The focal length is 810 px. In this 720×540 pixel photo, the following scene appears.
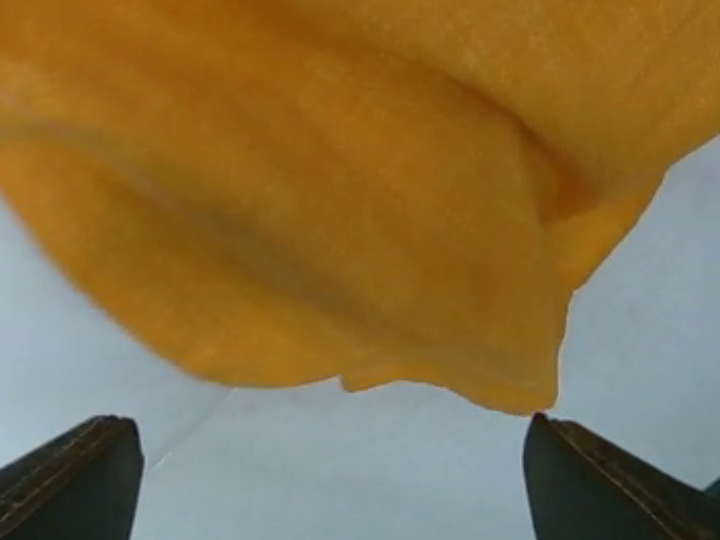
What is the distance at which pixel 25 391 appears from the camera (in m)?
0.285

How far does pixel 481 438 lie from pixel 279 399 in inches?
3.65

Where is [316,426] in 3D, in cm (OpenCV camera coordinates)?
(-1.8, 6.3, 32.2)

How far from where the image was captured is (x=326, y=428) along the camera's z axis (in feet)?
1.061

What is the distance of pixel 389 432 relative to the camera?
0.332 m

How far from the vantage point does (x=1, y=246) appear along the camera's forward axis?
25.8cm

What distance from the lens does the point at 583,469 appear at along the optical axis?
4.52 inches

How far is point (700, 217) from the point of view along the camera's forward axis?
1.029 feet

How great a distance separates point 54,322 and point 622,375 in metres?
0.231

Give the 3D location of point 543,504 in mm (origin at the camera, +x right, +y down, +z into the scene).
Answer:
(31, 40, 137)

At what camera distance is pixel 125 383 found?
0.960 ft

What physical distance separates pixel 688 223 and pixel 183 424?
0.209 m

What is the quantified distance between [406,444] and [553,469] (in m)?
0.210

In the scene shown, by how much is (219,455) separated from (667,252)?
7.63 inches

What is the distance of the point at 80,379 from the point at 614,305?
0.208 m

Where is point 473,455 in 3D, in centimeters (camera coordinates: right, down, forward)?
(4.9, 8.1, 34.8)

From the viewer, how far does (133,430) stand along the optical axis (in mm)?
145

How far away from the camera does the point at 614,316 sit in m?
0.328
